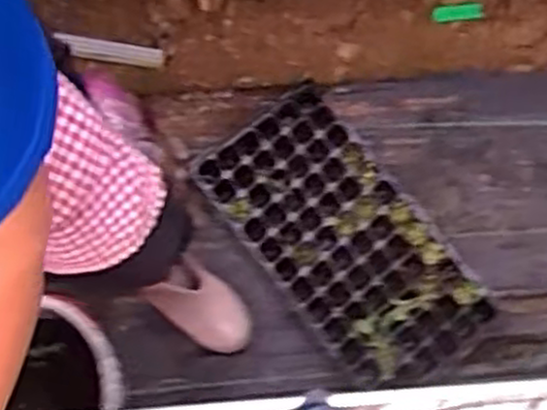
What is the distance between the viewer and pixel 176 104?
1337 mm

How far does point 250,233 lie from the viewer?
1.27 m

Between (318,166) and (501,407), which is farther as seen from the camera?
(318,166)

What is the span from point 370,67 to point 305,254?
0.37 meters

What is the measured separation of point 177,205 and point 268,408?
567 millimetres

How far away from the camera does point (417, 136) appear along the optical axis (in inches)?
53.19

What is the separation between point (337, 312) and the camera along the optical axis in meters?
1.24

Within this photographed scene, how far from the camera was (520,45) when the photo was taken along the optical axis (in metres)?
1.39

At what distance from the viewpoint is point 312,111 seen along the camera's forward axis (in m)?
1.32

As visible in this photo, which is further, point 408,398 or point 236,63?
point 236,63

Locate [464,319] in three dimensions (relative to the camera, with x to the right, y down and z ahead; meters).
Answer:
(0.307, 0.184, 1.244)

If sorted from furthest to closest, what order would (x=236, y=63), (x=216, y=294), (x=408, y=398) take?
(x=236, y=63) > (x=216, y=294) > (x=408, y=398)

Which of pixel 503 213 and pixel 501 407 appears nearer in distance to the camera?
pixel 501 407

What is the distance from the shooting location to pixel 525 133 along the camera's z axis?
4.464 feet

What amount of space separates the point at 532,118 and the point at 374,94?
0.29m

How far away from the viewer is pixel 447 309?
1249 mm

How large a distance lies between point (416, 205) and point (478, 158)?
167mm

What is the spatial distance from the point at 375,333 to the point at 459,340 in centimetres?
13.4

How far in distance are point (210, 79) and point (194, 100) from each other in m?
0.05

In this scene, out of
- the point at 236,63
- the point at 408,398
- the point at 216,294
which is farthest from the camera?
the point at 236,63

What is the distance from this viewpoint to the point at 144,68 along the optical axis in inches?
53.61

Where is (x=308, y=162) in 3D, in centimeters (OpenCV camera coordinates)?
(5.9, -7.1, 128.6)

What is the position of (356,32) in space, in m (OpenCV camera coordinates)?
(0.151, -0.314, 1.401)
